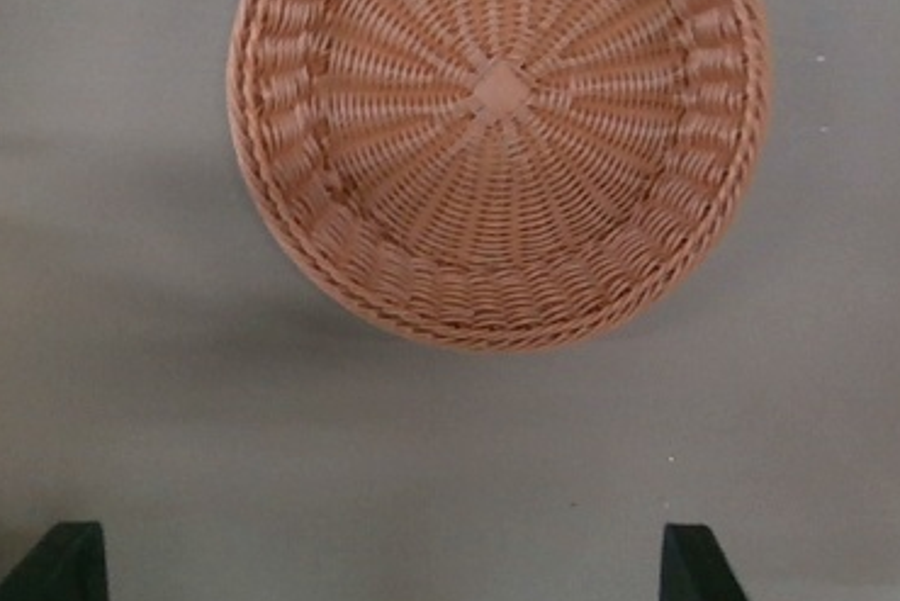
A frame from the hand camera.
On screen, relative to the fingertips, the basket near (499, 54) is higher.
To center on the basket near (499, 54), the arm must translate right.
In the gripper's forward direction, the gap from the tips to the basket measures 15.8 inches.
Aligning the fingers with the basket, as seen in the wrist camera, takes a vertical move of 3.6 inches up.
